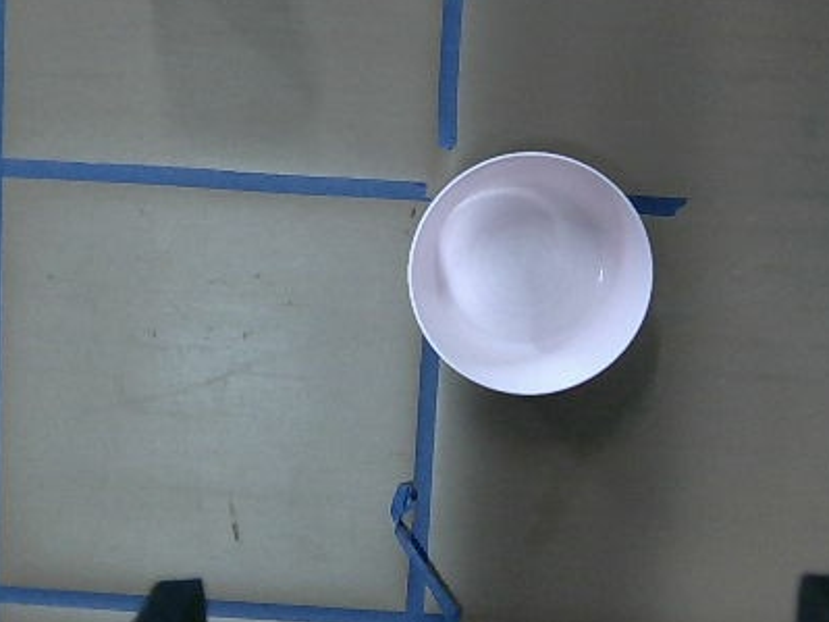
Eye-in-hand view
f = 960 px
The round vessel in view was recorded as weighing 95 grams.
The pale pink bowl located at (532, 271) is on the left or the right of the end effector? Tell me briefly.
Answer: The pale pink bowl located at (532, 271)? right.
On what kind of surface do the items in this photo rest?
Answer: A flat, brownish-grey surface.
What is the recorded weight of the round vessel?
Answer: 95 grams
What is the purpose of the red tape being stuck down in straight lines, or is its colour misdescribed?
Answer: The tape is blue, not red.
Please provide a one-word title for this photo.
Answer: Bowl
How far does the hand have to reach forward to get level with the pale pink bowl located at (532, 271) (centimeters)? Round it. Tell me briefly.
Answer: Something like 35 centimeters.
